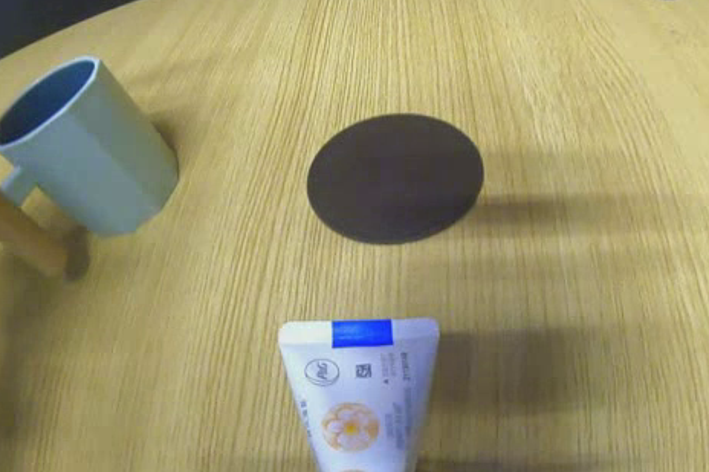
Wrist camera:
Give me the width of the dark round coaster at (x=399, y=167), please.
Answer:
0.083 meters
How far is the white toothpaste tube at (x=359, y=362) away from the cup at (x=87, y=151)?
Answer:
0.169 meters
